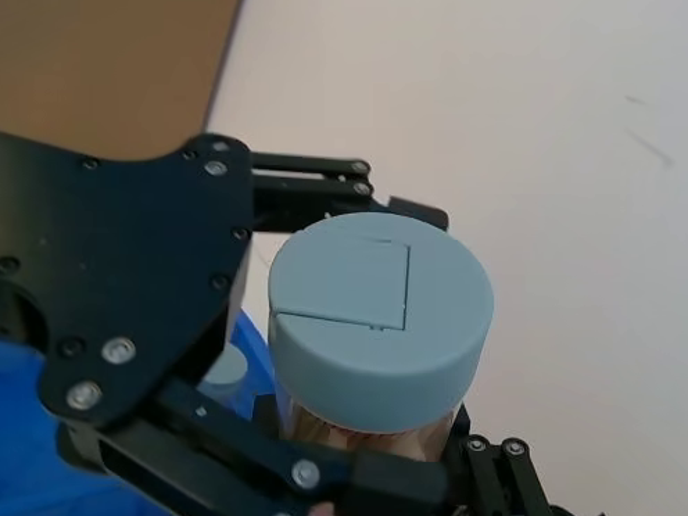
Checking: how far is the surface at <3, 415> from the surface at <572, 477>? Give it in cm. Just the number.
42.9
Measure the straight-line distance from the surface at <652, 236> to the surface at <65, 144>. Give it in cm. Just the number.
66.6
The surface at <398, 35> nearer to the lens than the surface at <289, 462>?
Nope.
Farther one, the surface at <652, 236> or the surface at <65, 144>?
surface at <65, 144>
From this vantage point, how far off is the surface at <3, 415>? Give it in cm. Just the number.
40.5
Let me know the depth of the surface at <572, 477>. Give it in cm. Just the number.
41.8
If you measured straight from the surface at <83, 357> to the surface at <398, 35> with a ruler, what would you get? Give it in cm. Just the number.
49.8
